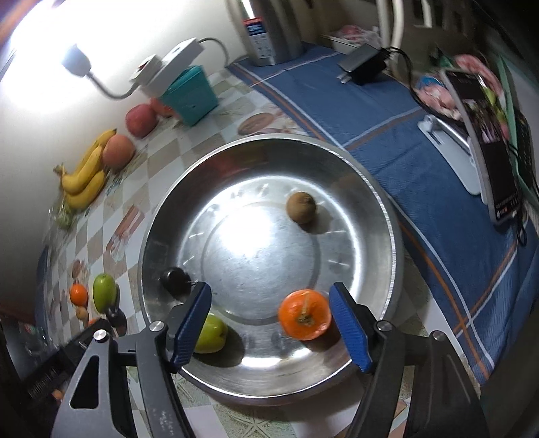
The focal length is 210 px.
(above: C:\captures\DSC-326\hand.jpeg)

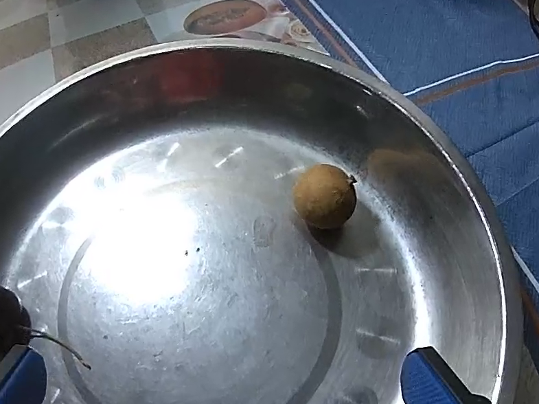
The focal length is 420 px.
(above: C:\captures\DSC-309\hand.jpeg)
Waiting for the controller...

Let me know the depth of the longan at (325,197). 6.1 inches
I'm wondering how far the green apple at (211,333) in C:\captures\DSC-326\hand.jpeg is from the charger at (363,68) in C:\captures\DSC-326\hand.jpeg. 14.5 inches
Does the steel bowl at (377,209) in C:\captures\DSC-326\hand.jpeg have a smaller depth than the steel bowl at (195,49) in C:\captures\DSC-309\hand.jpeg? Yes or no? Yes
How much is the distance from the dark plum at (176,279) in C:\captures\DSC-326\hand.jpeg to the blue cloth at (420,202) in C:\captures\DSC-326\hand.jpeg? 9.6 inches
